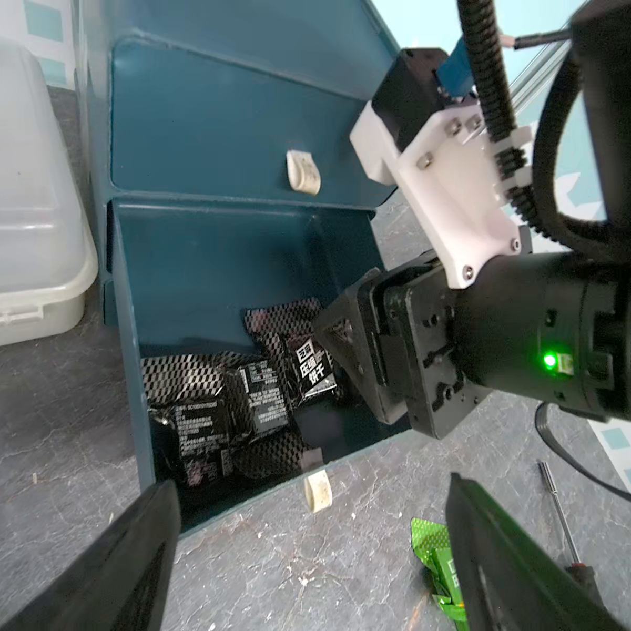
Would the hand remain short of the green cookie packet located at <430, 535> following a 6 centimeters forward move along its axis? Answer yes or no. Yes.
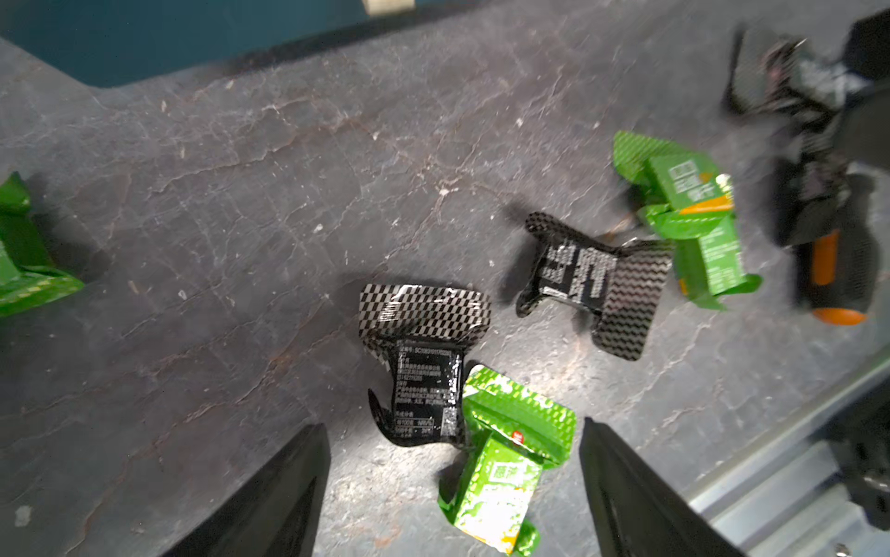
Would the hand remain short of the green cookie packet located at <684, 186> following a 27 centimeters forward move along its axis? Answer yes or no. No.
